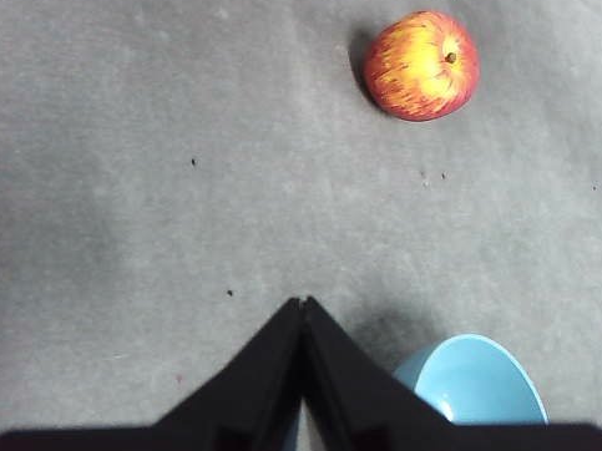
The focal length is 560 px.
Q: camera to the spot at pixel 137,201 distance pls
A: Around 10.9 inches.
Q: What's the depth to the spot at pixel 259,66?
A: Around 13.9 inches.
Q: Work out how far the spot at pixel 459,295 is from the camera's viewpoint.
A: Around 16.0 inches.
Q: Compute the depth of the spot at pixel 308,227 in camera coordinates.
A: Around 13.4 inches.
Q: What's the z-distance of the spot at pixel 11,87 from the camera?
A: Around 10.1 inches.
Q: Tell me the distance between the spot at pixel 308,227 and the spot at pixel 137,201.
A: Around 4.2 inches.
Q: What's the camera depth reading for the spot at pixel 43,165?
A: Around 10.0 inches.
